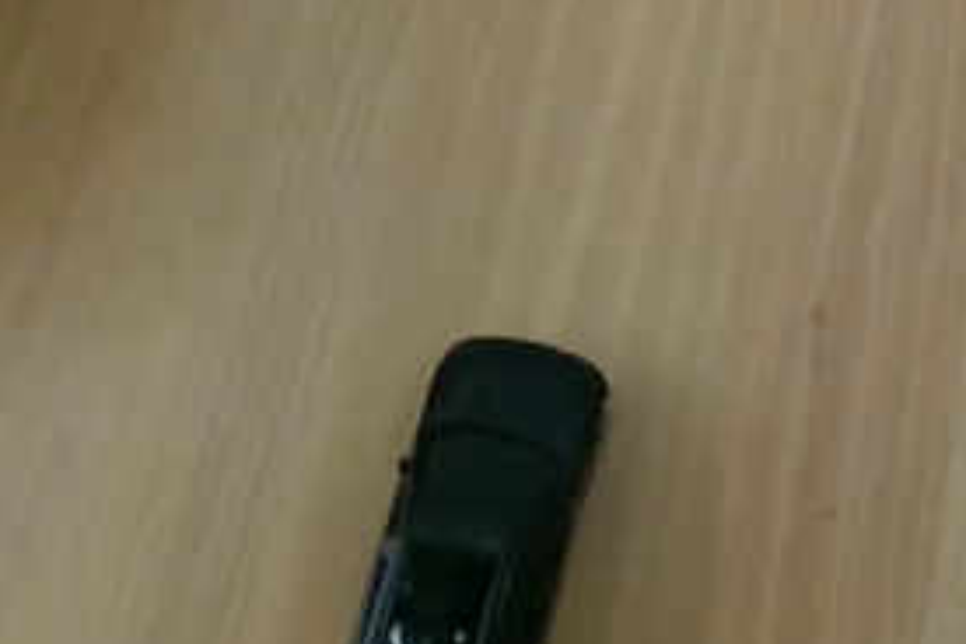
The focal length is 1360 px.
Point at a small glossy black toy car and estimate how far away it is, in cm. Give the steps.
Position in the image: (477, 558)
Endpoints: (383, 534), (562, 583)
Size in the image = √((562 - 383)² + (583 - 534)²) = 186 px
Actual size ≈ 2.7 cm
Distance = focal length × actual size / size in the image = 1360 × 2.7 / 186 = 19.7 cm
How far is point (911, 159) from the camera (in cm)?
22.2
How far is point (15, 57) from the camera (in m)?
0.255
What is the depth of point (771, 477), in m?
0.211
